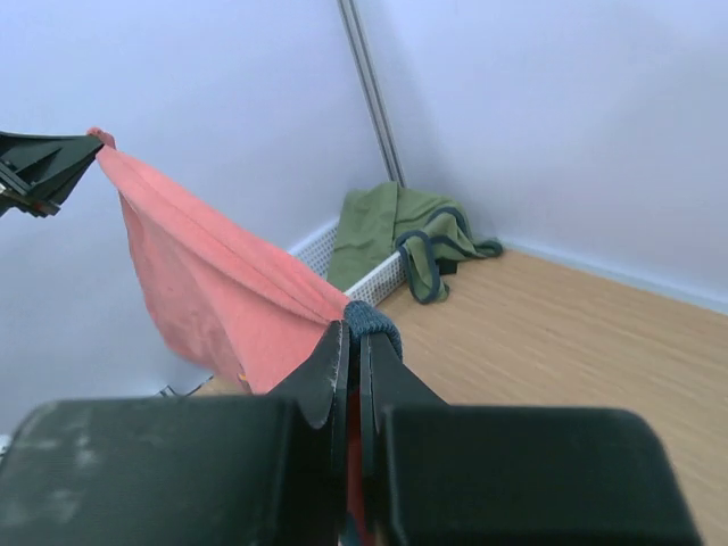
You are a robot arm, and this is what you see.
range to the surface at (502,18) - 27.7in
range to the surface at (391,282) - 36.9in
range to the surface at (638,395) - 24.6in
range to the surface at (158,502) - 1.2in
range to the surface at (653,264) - 29.9in
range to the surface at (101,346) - 33.2in
